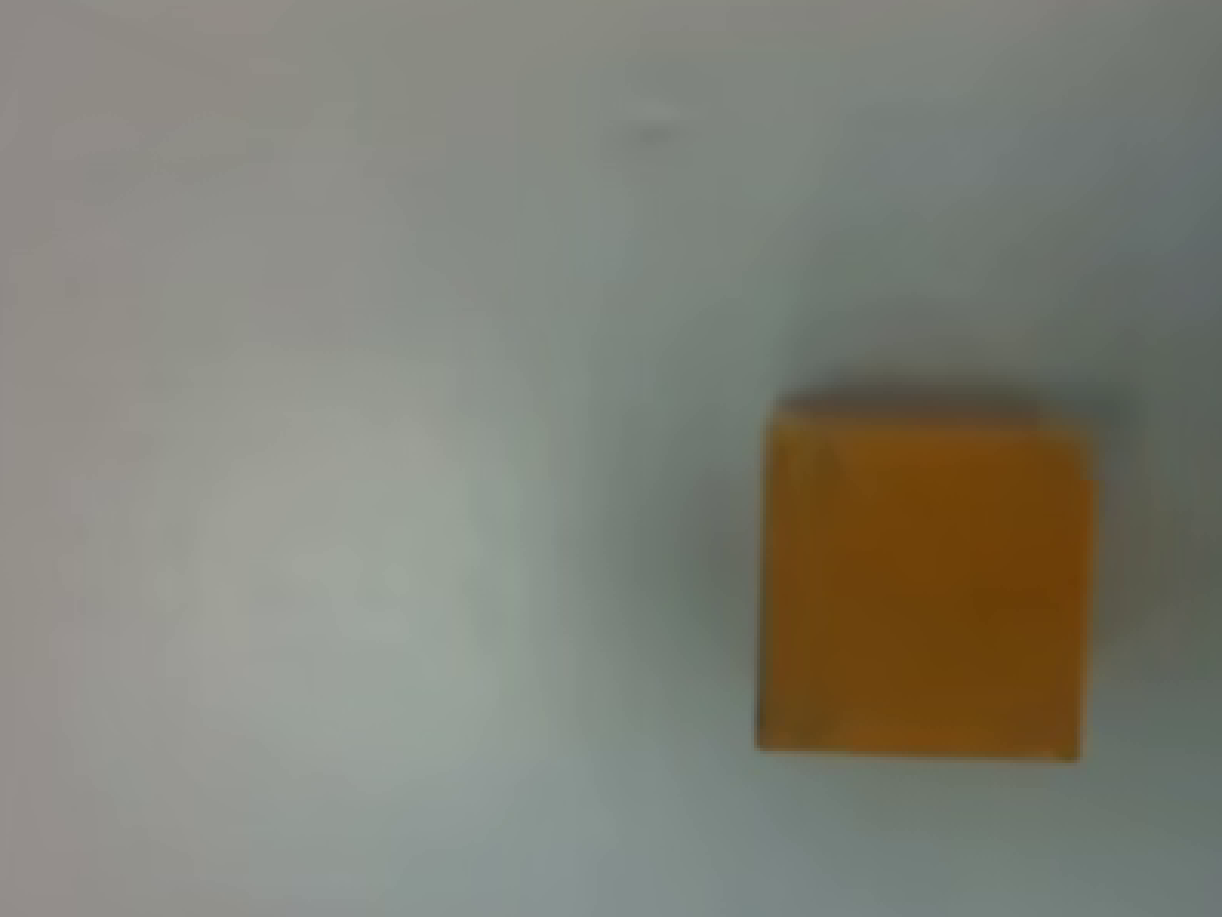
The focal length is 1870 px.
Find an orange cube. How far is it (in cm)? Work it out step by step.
Pixel: (928, 586)
Endpoints: (760, 568), (1092, 579)
Span in the image = √((1092 − 760)² + (579 − 568)²) = 332 px
True span ≈ 3.9 cm
Depth = focal length × true span ÷ span in the image = 1870 × 3.9 ÷ 332 = 22.0 cm
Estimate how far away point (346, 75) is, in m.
0.24
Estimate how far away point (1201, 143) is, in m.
0.25
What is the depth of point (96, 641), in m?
0.25
